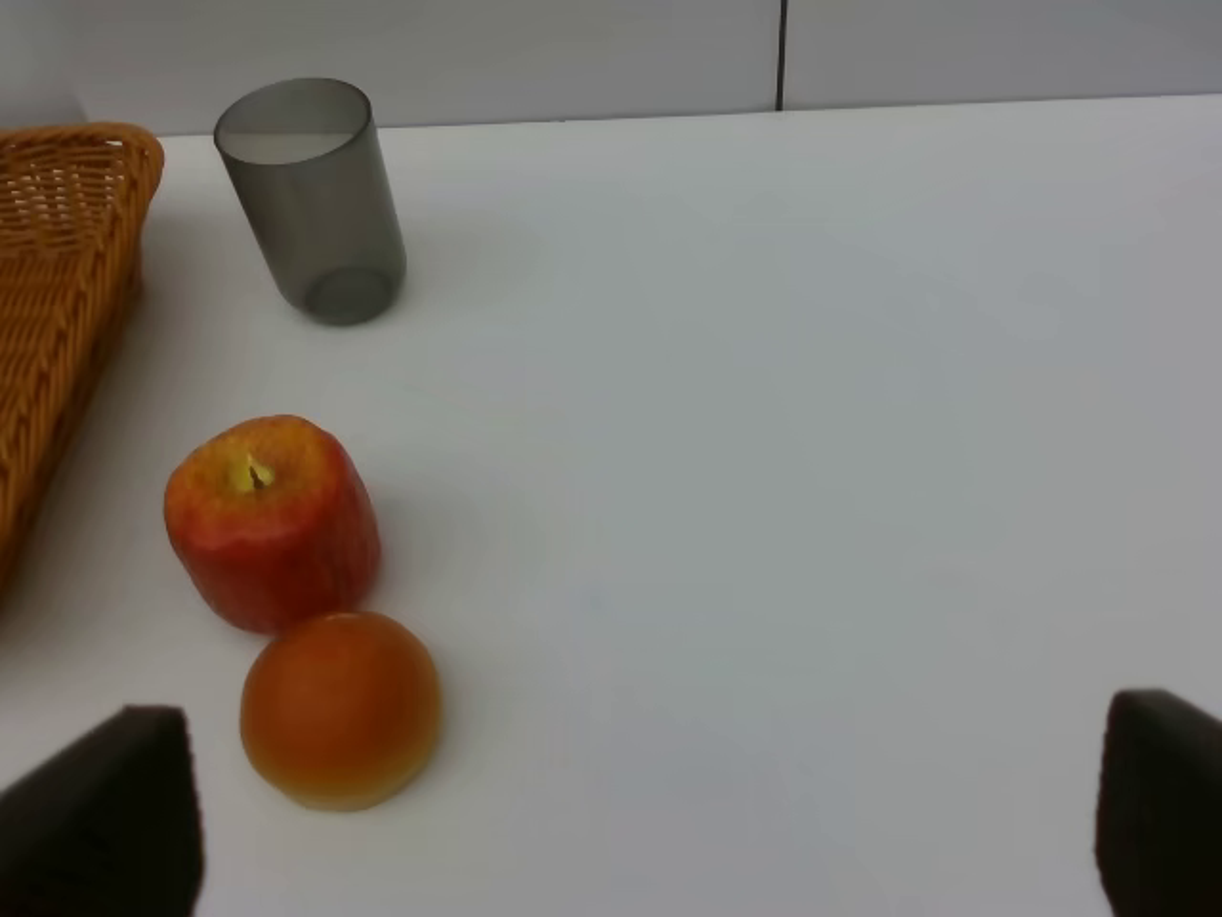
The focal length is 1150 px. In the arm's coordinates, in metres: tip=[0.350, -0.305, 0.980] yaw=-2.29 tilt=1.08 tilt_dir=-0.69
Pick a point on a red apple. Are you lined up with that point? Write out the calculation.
Red apple: pixel (273, 522)
Going straight down, the gripper lands: below the picture
Error right in the picture: about -0.129 m
Error up in the picture: about 0.185 m
Picture right, in the arm's axes = (cos(yaw), sin(yaw)) = (cos(-2.29), sin(-2.29)) = (-0.659, -0.752)
Picture up, in the arm's axes = (-sin(yaw), cos(yaw)) = (0.752, -0.659)
Move = error right * picture right + error up * picture up = -0.129 * (-0.659, -0.752) + 0.185 * (0.752, -0.659) = (0.224, -0.025) m
Target = tip + move = (0.350, -0.305) + (0.224, -0.025) = (0.574, -0.330) m
Length of the move = sqrt(0.224^2 + (-0.025)^2) = 0.225 m
Lined up (within 0.02 m)? 0.225 >= 0.02, so no
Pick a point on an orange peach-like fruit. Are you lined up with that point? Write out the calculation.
Orange peach-like fruit: pixel (340, 709)
Going straight down, the gripper lands: below the picture
Error right in the picture: about -0.101 m
Error up in the picture: about 0.122 m
Picture right, in the arm's axes = (cos(yaw), sin(yaw)) = (cos(-2.29), sin(-2.29)) = (-0.659, -0.752)
Picture up, in the arm's axes = (-sin(yaw), cos(yaw)) = (0.752, -0.659)
Move = error right * picture right + error up * picture up = -0.101 * (-0.659, -0.752) + 0.122 * (0.752, -0.659) = (0.158, -0.004) m
Target = tip + move = (0.350, -0.305) + (0.158, -0.004) = (0.508, -0.309) m
Length of the move = sqrt(0.158^2 + (-0.004)^2) = 0.158 m
Lined up (within 0.02 m)? 0.158 >= 0.02, so no
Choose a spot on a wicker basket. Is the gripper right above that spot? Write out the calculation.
Wicker basket: pixel (58, 325)
Going straight down, the gripper lands: below the picture
Error right in the picture: about -0.236 m
Error up in the picture: about 0.289 m
Picture right, in the arm's axes = (cos(yaw), sin(yaw)) = (cos(-2.29), sin(-2.29)) = (-0.659, -0.752)
Picture up, in the arm's axes = (-sin(yaw), cos(yaw)) = (0.752, -0.659)
Move = error right * picture right + error up * picture up = -0.236 * (-0.659, -0.752) + 0.289 * (0.752, -0.659) = (0.373, -0.013) m
Target = tip + move = (0.350, -0.305) + (0.373, -0.013) = (0.723, -0.318) m
Length of the move = sqrt(0.373^2 + (-0.013)^2) = 0.373 m
Lined up (within 0.02 m)? 0.373 >= 0.02, so no
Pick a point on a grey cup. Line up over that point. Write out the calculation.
Grey cup: pixel (310, 197)
Going straight down, the gripper lands: below the picture
Error right in the picture: about -0.141 m
Error up in the picture: about 0.349 m
Picture right, in the arm's axes = (cos(yaw), sin(yaw)) = (cos(-2.29), sin(-2.29)) = (-0.659, -0.752)
Picture up, in the arm's axes = (-sin(yaw), cos(yaw)) = (0.752, -0.659)
Move = error right * picture right + error up * picture up = -0.141 * (-0.659, -0.752) + 0.349 * (0.752, -0.659) = (0.355, -0.124) m
Target = tip + move = (0.350, -0.305) + (0.355, -0.124) = (0.705, -0.429) m
Length of the move = sqrt(0.355^2 + (-0.124)^2) = 0.376 m
Lined up before the move (within 0.02 m)? 0.376 >= 0.02, so no
